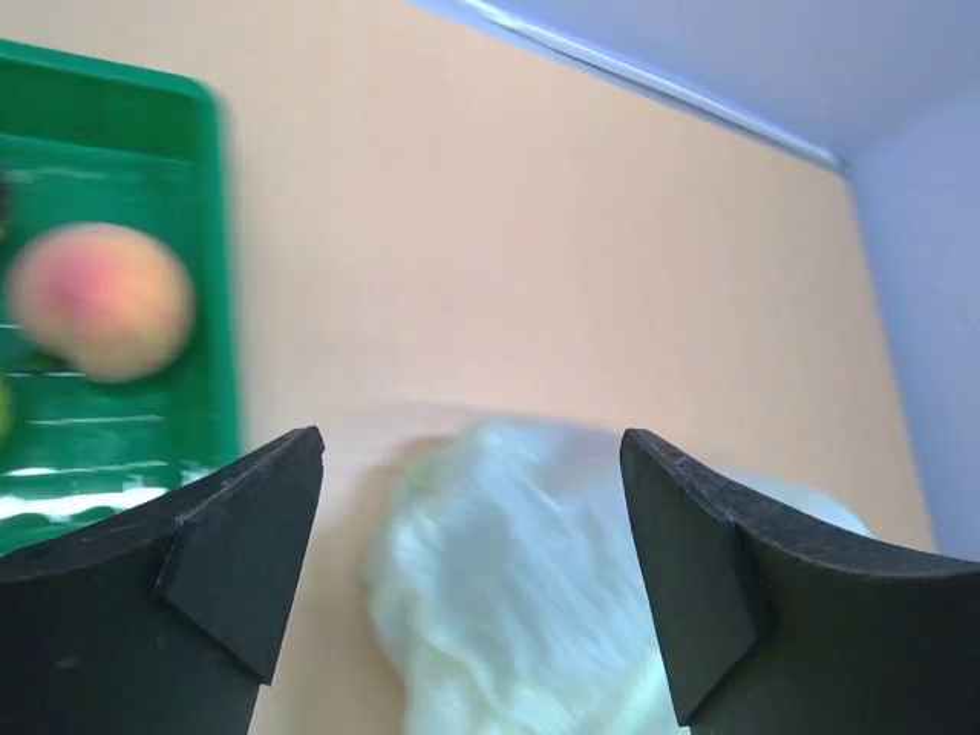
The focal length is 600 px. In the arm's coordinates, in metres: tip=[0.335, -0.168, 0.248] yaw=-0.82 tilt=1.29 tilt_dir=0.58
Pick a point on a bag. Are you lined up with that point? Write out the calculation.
Bag: at (521, 582)
Where the gripper would land if it went straight down: (281, 531)
Offset right in the image ≈ 0.094 m
Offset up in the image ≈ -0.031 m
Image right, in the arm's axes = (cos(yaw), sin(yaw)) = (cos(-0.82), sin(-0.82)) = (0.682, -0.731)
Image up, in the arm's axes = (-sin(yaw), cos(yaw)) = (0.731, 0.682)
Move = offset right × image right + offset up × image up = 0.094 × (0.682, -0.731) + (-0.031) × (0.731, 0.682) = (0.041, -0.090) m
New position = tip + move = (0.335, -0.168) + (0.041, -0.090) = (0.376, -0.258) m
Distance to move = √(0.041² + (-0.090)²) = 0.099 m
Lined up (within 0.02 m)? 0.099 ≥ 0.02, so no
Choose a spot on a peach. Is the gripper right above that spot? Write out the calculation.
Peach: at (101, 302)
Where the gripper would land if it went straight down: (281, 531)
Offset right in the image ≈ -0.104 m
Offset up in the image ≈ 0.090 m
Image right, in the arm's axes = (cos(yaw), sin(yaw)) = (cos(-0.82), sin(-0.82)) = (0.682, -0.731)
Image up, in the arm's axes = (-sin(yaw), cos(yaw)) = (0.731, 0.682)
Move = offset right × image right + offset up × image up = -0.104 × (0.682, -0.731) + 0.090 × (0.731, 0.682) = (-0.005, 0.137) m
New position = tip + move = (0.335, -0.168) + (-0.005, 0.137) = (0.330, -0.031) m
Distance to move = √((-0.005)² + 0.137²) = 0.137 m
Lined up (within 0.02 m)? 0.137 ≥ 0.02, so no
